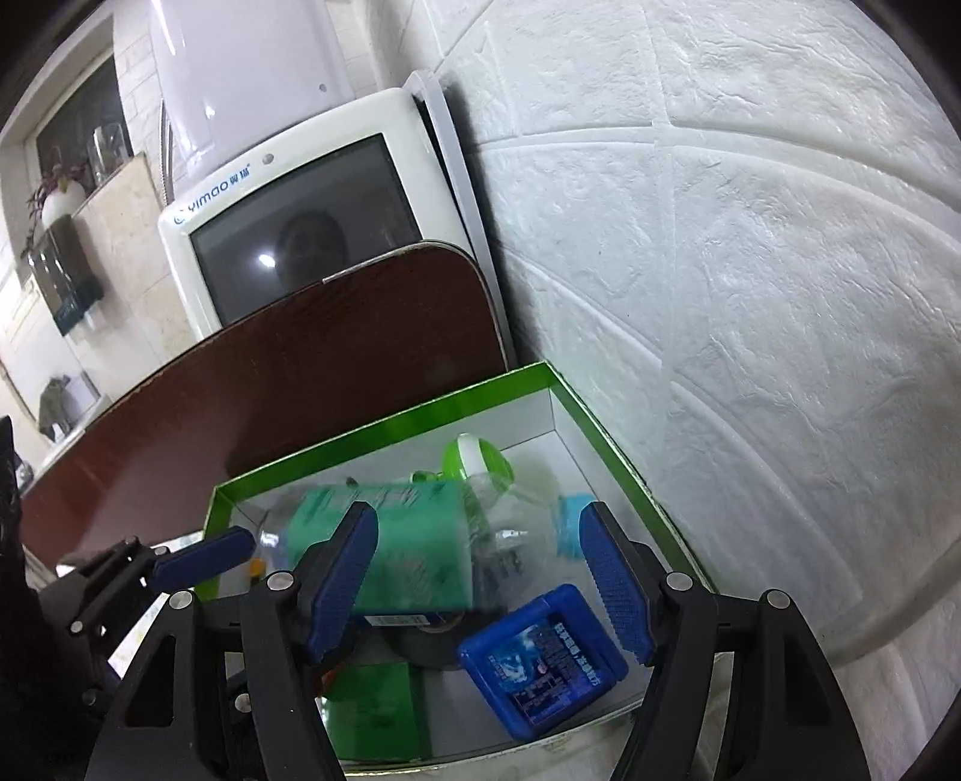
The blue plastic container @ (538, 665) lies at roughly 11.7 centimeters from the camera.
